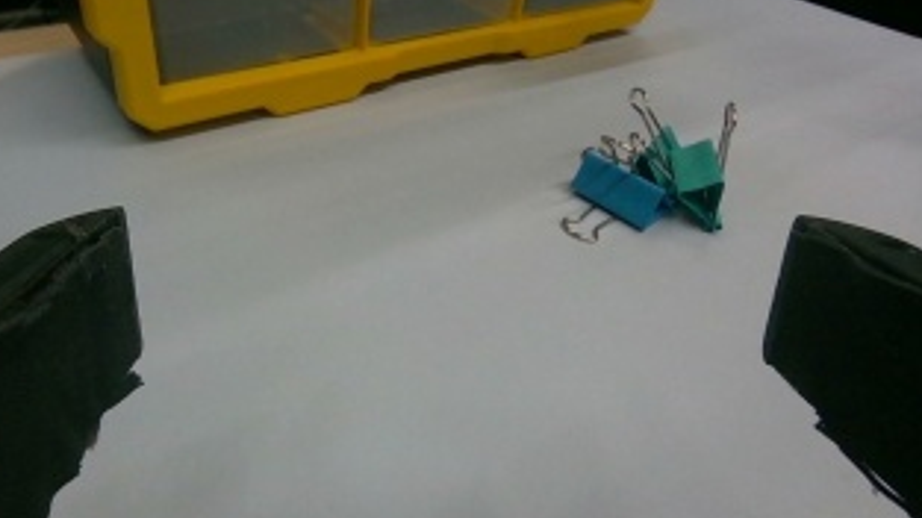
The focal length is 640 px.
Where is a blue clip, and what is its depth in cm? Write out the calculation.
Position in the image: (631, 198)
Endpoints: (578, 168), (660, 215)
Size in the image = √((660 − 578)² + (215 − 168)²) = 95 px
Physical size ≈ 4.4 cm
Distance from the camera = focal length × physical size ÷ size in the image = 640 × 4.4 ÷ 95 = 29.6 cm
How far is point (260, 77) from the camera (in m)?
0.33
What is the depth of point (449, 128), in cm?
35.9
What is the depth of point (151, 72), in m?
0.30
